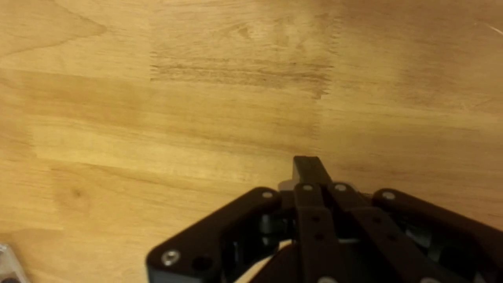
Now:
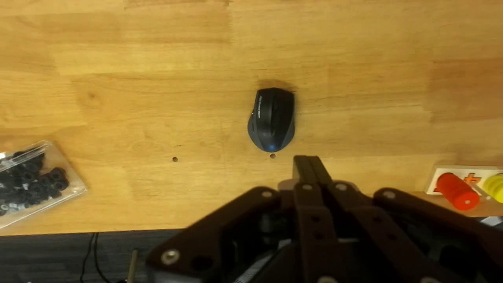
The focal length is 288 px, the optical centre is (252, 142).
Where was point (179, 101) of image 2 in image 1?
hidden
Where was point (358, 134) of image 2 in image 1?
out of view
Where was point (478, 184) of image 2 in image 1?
out of view
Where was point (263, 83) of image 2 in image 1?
hidden
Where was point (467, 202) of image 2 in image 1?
out of view
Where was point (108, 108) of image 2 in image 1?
[98, 214]
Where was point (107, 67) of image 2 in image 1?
[107, 158]
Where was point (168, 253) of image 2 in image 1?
on the gripper
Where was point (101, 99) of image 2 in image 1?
[91, 200]
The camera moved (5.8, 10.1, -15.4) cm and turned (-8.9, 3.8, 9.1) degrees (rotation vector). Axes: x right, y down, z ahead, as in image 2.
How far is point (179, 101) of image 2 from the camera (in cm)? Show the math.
Same point in image 1: hidden, so can't triangulate
Depth ≈ 42.4 cm
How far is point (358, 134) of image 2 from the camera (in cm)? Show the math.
Same point in image 1: out of view, so can't triangulate
Depth ≈ 45.0 cm
